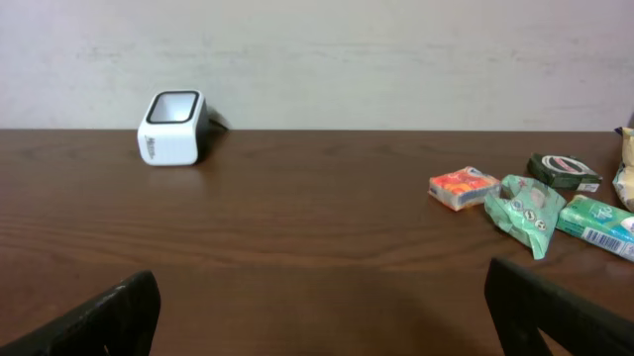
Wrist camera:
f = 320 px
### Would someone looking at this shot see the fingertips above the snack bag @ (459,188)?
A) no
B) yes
A

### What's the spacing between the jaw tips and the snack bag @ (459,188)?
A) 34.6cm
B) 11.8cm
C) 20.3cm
A

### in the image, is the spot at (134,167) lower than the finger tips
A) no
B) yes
A

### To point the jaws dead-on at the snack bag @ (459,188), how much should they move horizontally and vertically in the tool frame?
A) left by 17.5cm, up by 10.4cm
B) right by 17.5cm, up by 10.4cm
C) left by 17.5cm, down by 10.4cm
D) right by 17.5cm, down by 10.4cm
D

